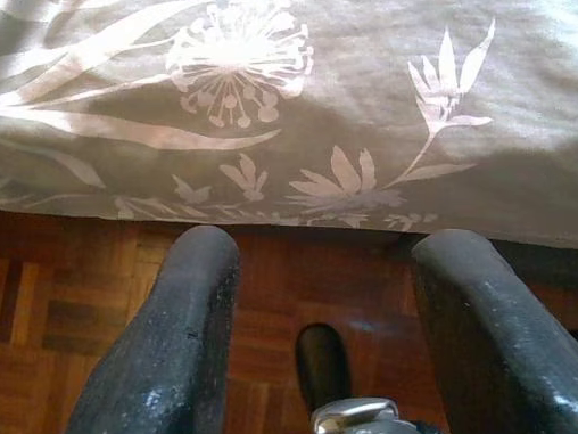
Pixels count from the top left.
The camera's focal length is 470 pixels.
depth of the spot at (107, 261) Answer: 74.6 cm.
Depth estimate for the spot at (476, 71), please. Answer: 26.3 cm.
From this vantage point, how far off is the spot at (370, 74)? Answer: 26.8 cm.
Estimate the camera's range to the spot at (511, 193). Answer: 29.7 cm.
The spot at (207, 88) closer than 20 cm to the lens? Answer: Nope.
